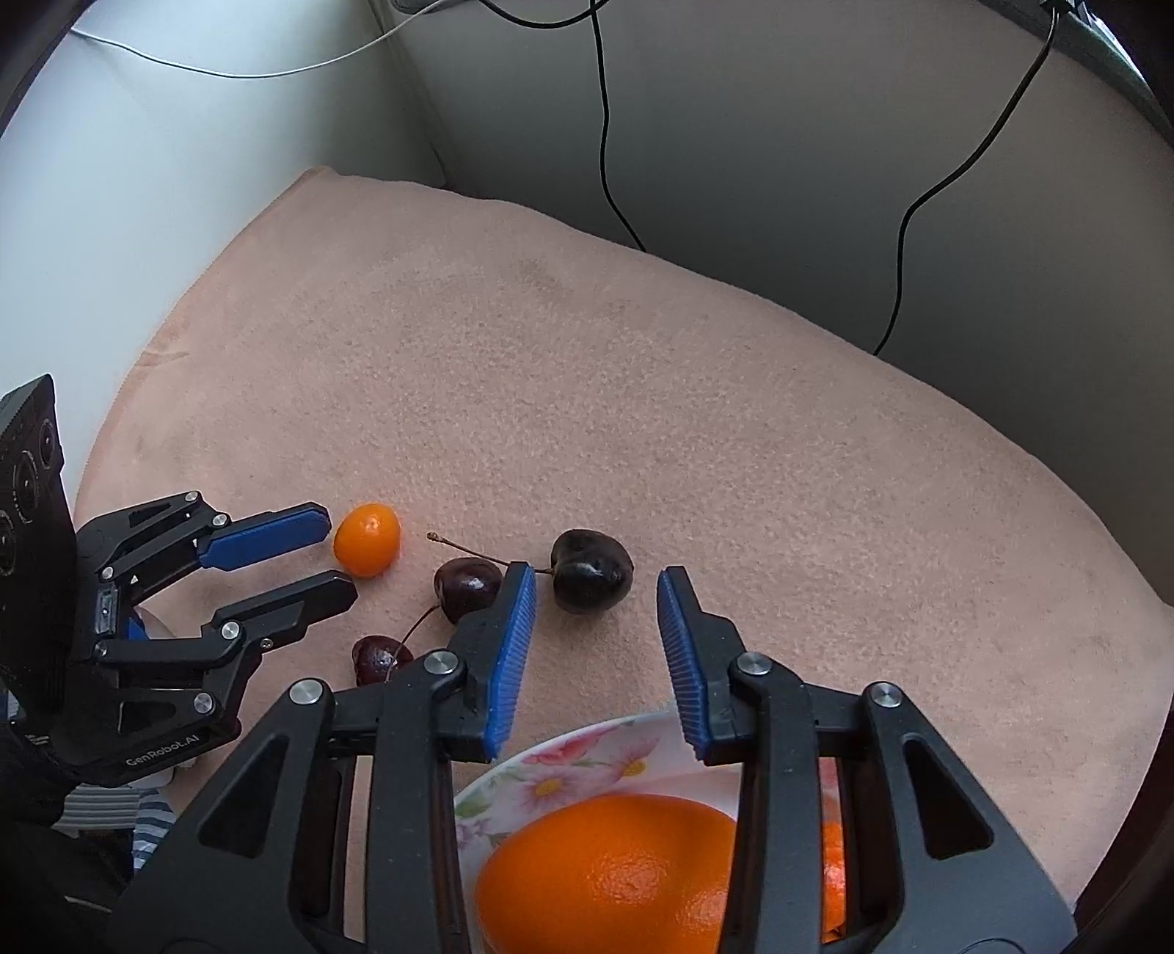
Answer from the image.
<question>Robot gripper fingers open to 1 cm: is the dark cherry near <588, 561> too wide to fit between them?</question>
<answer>Yes.</answer>
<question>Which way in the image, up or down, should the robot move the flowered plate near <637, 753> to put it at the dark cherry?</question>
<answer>up</answer>
